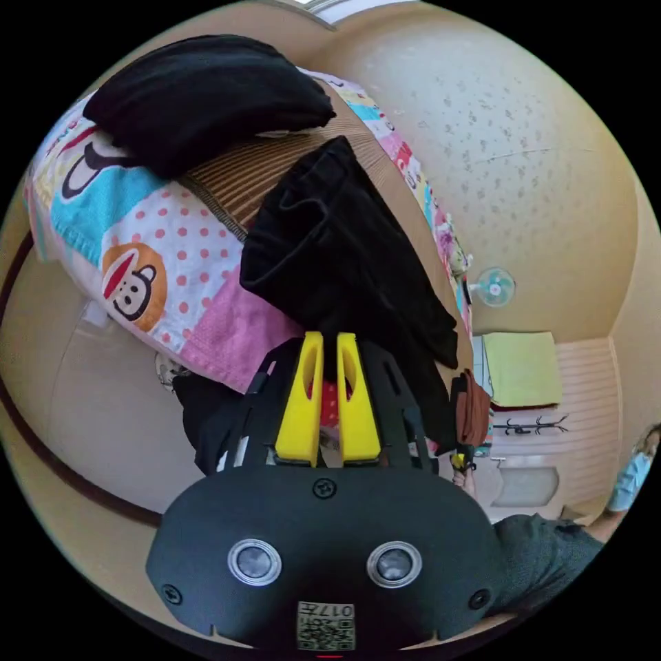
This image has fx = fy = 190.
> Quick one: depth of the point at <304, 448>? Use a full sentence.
Seen from the camera, the point at <304, 448> lies at a depth of 62 mm.
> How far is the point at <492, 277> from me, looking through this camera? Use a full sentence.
The camera is separated from the point at <492, 277> by 1165 mm.
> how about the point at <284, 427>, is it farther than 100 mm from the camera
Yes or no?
No.
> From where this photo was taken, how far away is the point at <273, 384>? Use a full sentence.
The scene depth at the point at <273, 384> is 86 mm.
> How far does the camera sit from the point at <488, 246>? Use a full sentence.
The scene depth at the point at <488, 246> is 1155 mm.
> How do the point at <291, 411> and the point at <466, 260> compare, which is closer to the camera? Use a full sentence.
Between the point at <291, 411> and the point at <466, 260>, the one more in the foreground is the point at <291, 411>.
